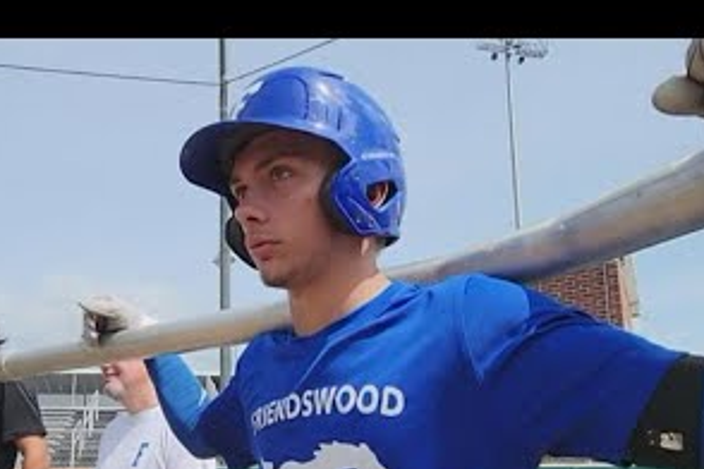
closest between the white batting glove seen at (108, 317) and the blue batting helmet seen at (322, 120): blue batting helmet
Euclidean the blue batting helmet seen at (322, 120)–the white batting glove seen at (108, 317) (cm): 68.1
